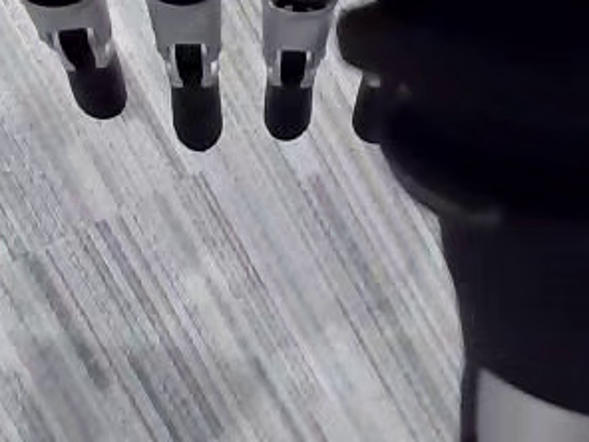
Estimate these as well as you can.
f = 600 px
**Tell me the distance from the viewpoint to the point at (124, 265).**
Roughly 0.56 metres from the viewpoint.

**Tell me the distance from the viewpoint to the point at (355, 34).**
Roughly 0.08 metres from the viewpoint.

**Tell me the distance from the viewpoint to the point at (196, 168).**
Roughly 0.60 metres from the viewpoint.

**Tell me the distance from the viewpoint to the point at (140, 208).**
Roughly 0.57 metres from the viewpoint.

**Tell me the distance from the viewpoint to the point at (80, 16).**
Roughly 0.14 metres from the viewpoint.

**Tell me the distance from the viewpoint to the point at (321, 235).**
Roughly 0.64 metres from the viewpoint.

